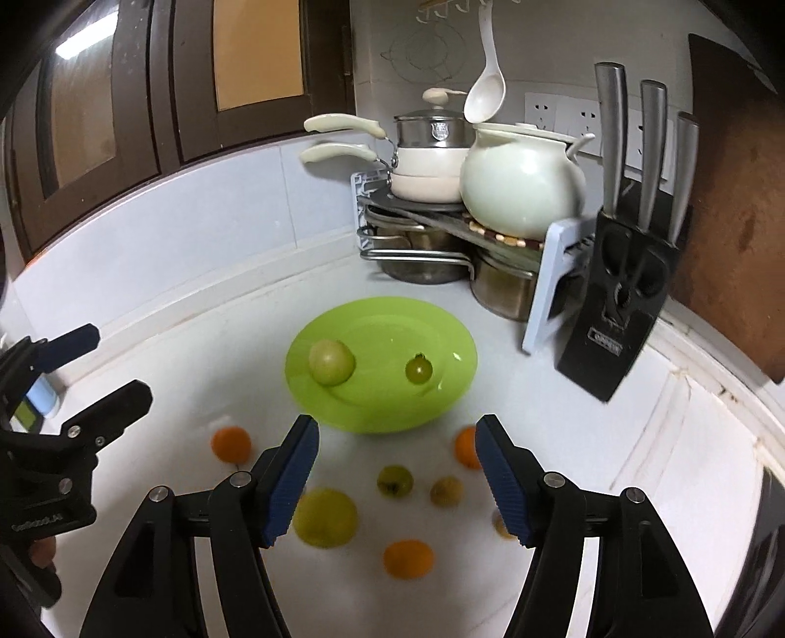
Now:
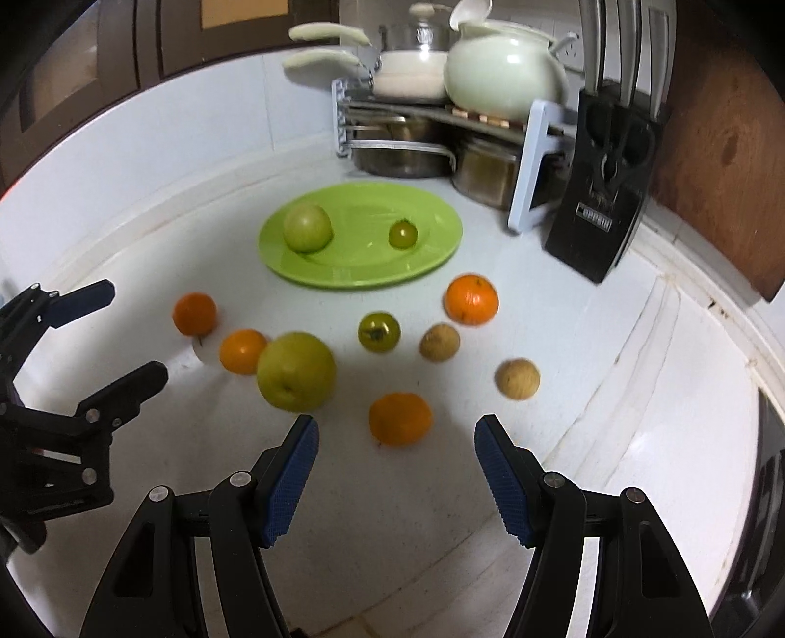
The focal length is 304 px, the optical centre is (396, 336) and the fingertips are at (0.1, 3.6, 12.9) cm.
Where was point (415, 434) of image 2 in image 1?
[421, 573]
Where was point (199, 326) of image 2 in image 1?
[237, 458]
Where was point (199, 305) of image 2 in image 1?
[236, 441]
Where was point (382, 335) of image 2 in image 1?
[398, 488]
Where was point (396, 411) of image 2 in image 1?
[407, 556]
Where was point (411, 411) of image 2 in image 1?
[417, 560]
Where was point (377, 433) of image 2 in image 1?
[389, 570]
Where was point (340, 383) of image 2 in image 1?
[359, 527]
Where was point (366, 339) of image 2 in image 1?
[383, 489]
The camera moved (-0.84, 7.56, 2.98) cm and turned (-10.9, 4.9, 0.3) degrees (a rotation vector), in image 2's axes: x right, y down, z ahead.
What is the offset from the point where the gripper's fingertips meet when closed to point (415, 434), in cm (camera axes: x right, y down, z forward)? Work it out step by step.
Match in image 1: (421, 573)
Lens distortion: too large to triangulate
Estimated depth ≈ 16.0 cm
Right of the camera = (x - centre x) * depth / focal length = (415 - 396) * 16.0 / 304 = 1.0 cm
Down from the camera = (y - centre y) * depth / focal length = (434 - 336) * 16.0 / 304 = 5.2 cm
From the fingertips = (right, down, depth) - fingertips = (1.0, 5.2, 16.0) - (0.1, 3.6, 12.9) = (0.9, 1.6, 3.1) cm
Between the fingers? no
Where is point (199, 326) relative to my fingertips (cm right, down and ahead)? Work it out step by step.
Match in image 1: (237, 458)
Lens distortion: too large to triangulate
Estimated depth ≈ 21.0 cm
Right of the camera ≈ -16.1 cm
Down from the camera ≈ -0.8 cm
From the fingertips = (right, down, depth) - fingertips = (-16.1, -0.8, 21.0) - (0.1, 3.6, 12.9) = (-16.2, -4.4, 8.1) cm
Between the fingers? no
